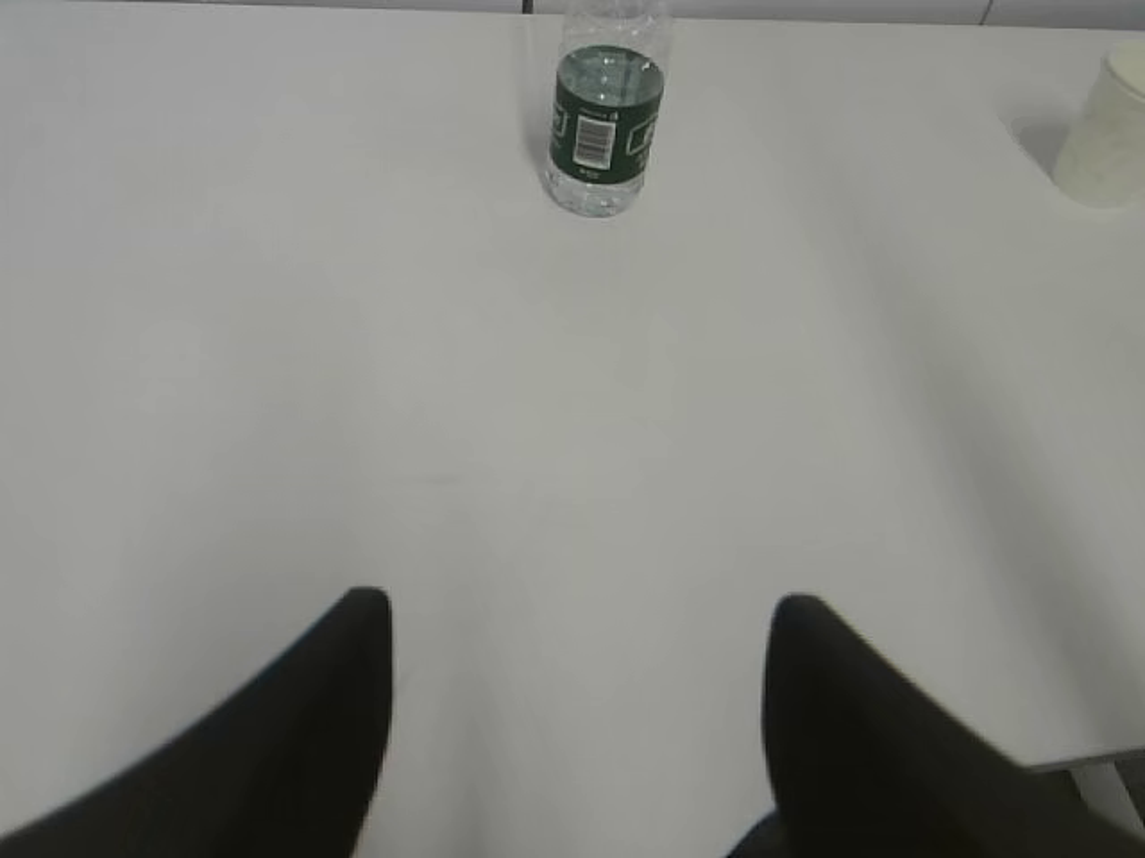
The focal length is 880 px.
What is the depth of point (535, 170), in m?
0.568
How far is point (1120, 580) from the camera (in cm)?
41.2
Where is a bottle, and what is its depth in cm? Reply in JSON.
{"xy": [614, 45], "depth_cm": 46.8}
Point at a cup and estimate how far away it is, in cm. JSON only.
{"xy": [1099, 170], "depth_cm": 57.3}
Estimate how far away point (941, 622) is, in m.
0.393
